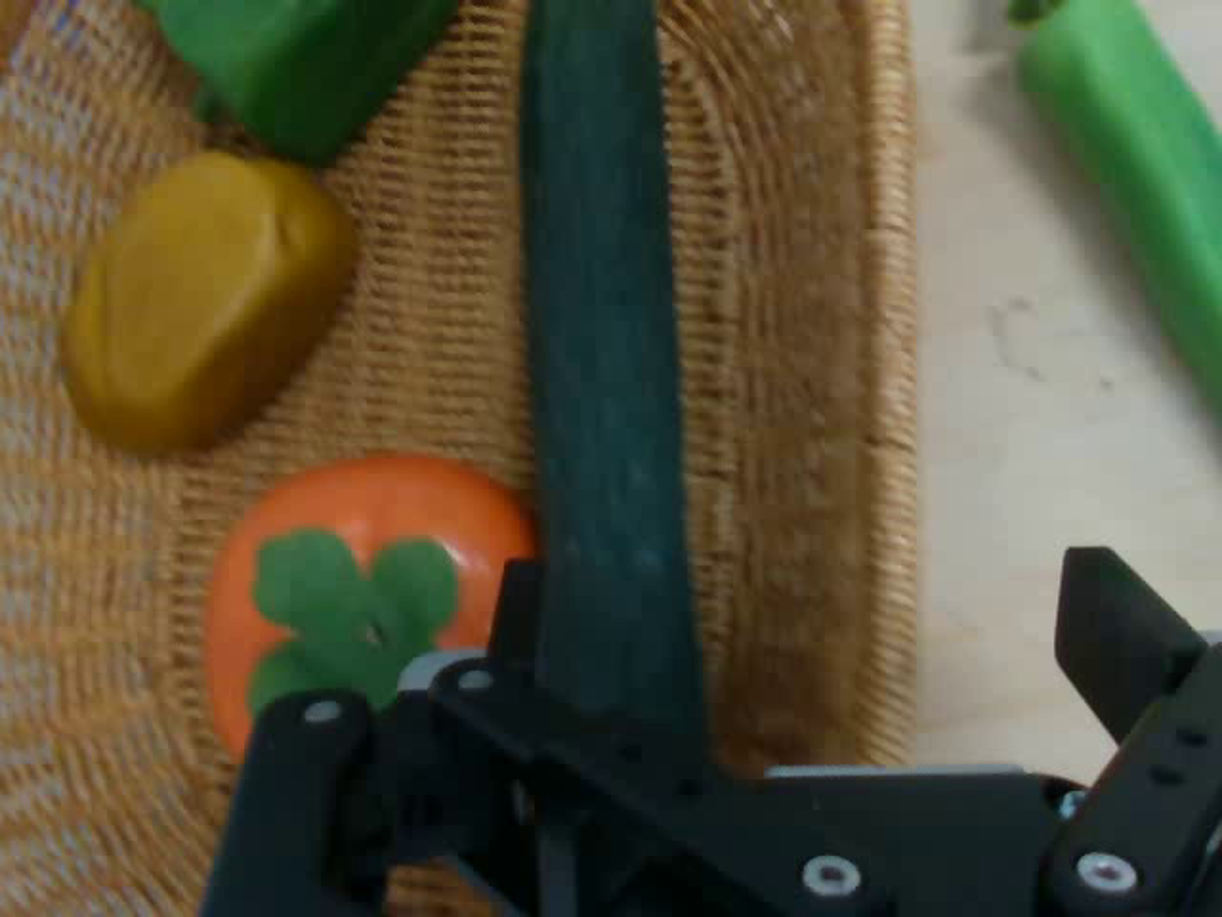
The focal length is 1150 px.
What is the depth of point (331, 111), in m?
0.317
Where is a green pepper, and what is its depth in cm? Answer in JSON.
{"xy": [302, 71], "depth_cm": 29.6}
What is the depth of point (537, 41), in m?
0.302
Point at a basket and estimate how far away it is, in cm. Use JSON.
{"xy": [787, 90], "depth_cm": 30.3}
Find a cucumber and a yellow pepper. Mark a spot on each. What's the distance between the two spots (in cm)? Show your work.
Cucumber: at (592, 163), depth ≈ 28.4 cm
Yellow pepper: at (214, 285), depth ≈ 28.9 cm
Offset across the image ≈ 9.8 cm
Depth offset = 28.9 − 28.4 = 0.5 cm
Straight-line distance = √(offset across the image² + depth offset²) = √(9.8² + 0.5²) = 9.8 cm
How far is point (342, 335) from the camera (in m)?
0.333
